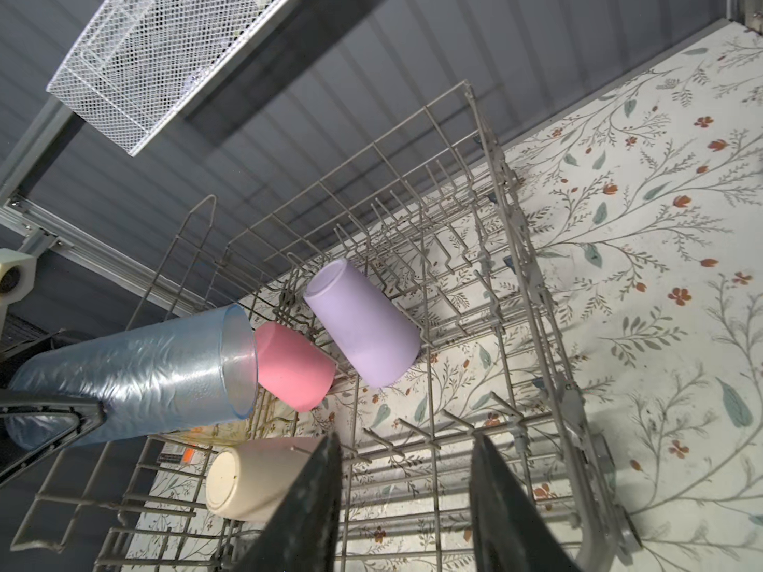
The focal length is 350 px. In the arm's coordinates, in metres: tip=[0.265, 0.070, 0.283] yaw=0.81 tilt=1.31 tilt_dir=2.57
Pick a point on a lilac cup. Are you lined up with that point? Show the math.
Lilac cup: pixel (373, 333)
Spot straight below the gripper: (612, 557)
Offset right in the image ≈ -0.149 m
Offset up in the image ≈ 0.176 m
Image right, in the arm's axes = (cos(yaw), sin(yaw)) = (cos(0.81), sin(0.81)) = (0.689, 0.724)
Image up, in the arm's axes = (-sin(yaw), cos(yaw)) = (-0.724, 0.689)
Move = offset right × image right + offset up × image up = -0.149 × (0.689, 0.724) + 0.176 × (-0.724, 0.689) = (-0.230, 0.013) m
Goal = tip + move = (0.265, 0.070) + (-0.230, 0.013) = (0.035, 0.083) m
Length of the move = √((-0.230)² + 0.013²) = 0.230 m
Lined up (within 0.02 m)? 0.230 ≥ 0.02, so no
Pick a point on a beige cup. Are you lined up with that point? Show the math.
Beige cup: pixel (252, 475)
Spot straight below the gripper: (612, 557)
Offset right in the image ≈ -0.271 m
Offset up in the image ≈ 0.063 m
Image right, in the arm's axes = (cos(yaw), sin(yaw)) = (cos(0.81), sin(0.81)) = (0.689, 0.724)
Image up, in the arm's axes = (-sin(yaw), cos(yaw)) = (-0.724, 0.689)
Move = offset right × image right + offset up × image up = -0.271 × (0.689, 0.724) + 0.063 × (-0.724, 0.689) = (-0.232, -0.153) m
Goal = tip + move = (0.265, 0.070) + (-0.232, -0.153) = (0.033, -0.083) m
Length of the move = √((-0.232)² + (-0.153)²) = 0.278 m
Lined up (within 0.02 m)? 0.278 ≥ 0.02, so no
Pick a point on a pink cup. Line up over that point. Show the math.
Pink cup: pixel (297, 370)
Spot straight below the gripper: (612, 557)
Offset right in the image ≈ -0.278 m
Offset up in the image ≈ 0.179 m
Image right, in the arm's axes = (cos(yaw), sin(yaw)) = (cos(0.81), sin(0.81)) = (0.689, 0.724)
Image up, in the arm's axes = (-sin(yaw), cos(yaw)) = (-0.724, 0.689)
Move = offset right × image right + offset up × image up = -0.278 × (0.689, 0.724) + 0.179 × (-0.724, 0.689) = (-0.321, -0.078) m
Goal = tip + move = (0.265, 0.070) + (-0.321, -0.078) = (-0.056, -0.008) m
Length of the move = √((-0.321)² + (-0.078)²) = 0.330 m
Lined up already (within 0.02 m)? 0.330 ≥ 0.02, so no
